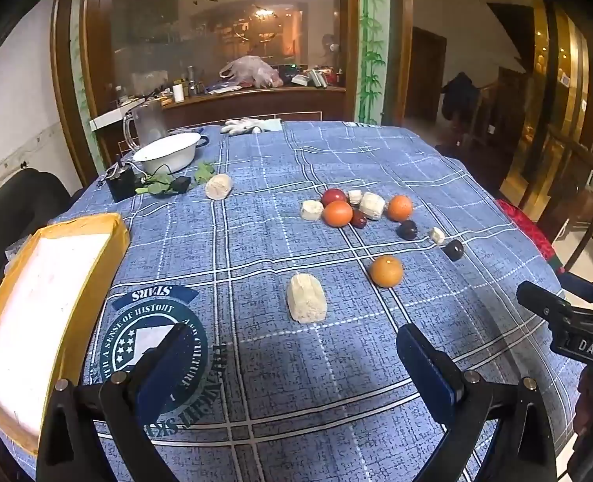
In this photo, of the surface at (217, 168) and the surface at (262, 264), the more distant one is the surface at (217, 168).
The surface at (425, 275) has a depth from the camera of 18.5 cm.
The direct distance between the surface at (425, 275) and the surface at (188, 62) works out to 110.0 cm.
